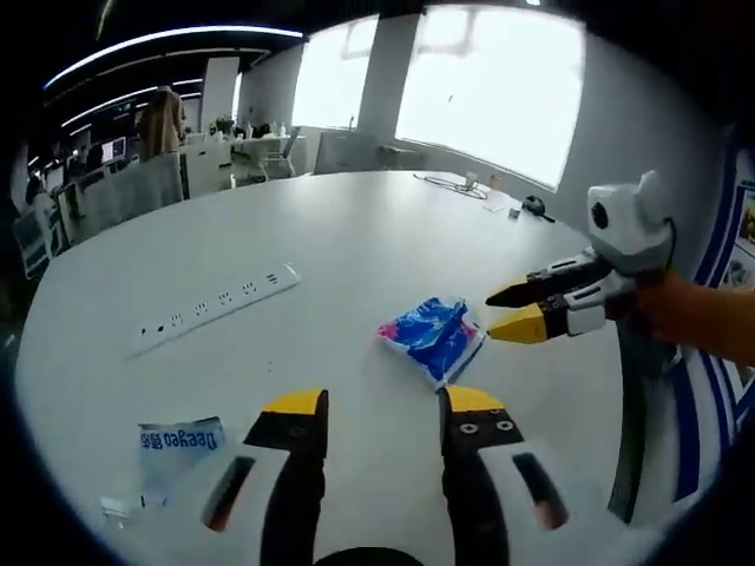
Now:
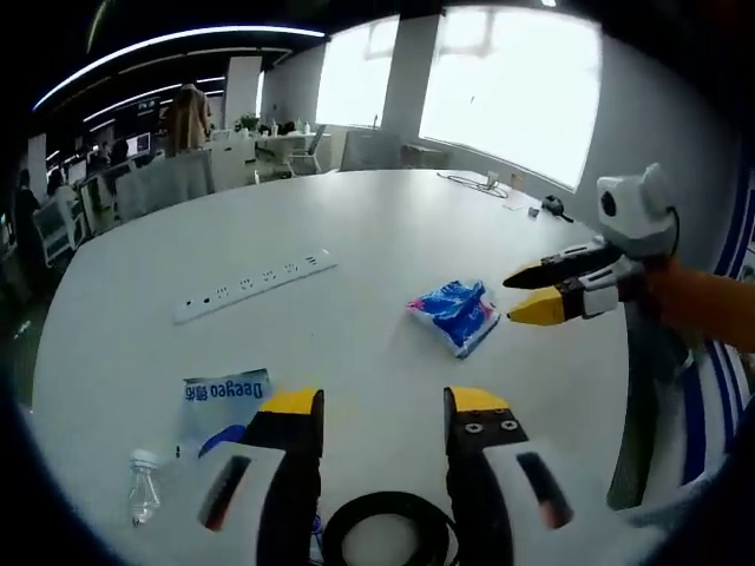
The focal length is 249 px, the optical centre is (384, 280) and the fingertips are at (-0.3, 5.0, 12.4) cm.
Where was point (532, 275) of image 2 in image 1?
[516, 292]
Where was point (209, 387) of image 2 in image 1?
[162, 435]
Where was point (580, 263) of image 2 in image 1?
[568, 279]
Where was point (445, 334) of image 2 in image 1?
[422, 366]
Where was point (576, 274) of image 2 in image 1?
[561, 290]
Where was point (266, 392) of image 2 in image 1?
[220, 441]
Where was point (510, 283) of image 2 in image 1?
[493, 302]
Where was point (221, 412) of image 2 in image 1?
[177, 462]
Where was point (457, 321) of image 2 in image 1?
[435, 349]
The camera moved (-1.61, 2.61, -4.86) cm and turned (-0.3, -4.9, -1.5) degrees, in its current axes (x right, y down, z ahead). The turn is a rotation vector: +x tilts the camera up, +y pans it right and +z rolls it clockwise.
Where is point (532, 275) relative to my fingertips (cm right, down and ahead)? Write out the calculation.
Same point in image 1: (516, 292)
Lens distortion: too large to triangulate
Depth by eye ~ 21.5 cm
Right of the camera ~ 14.7 cm
Down from the camera ~ -0.5 cm
Offset = (right, down, depth) - fingertips = (14.7, -0.5, 21.5) - (-0.3, 5.0, 12.4) = (15.0, -5.5, 9.1) cm
Between the fingers? no
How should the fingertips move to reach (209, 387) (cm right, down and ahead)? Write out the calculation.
Same point in image 1: (162, 435)
Lens distortion: too large to triangulate
Depth by eye ~ 18.5 cm
Right of the camera ~ -17.4 cm
Down from the camera ~ 10.6 cm
Offset = (right, down, depth) - fingertips = (-17.4, 10.6, 18.5) - (-0.3, 5.0, 12.4) = (-17.1, 5.6, 6.1) cm
Between the fingers? no
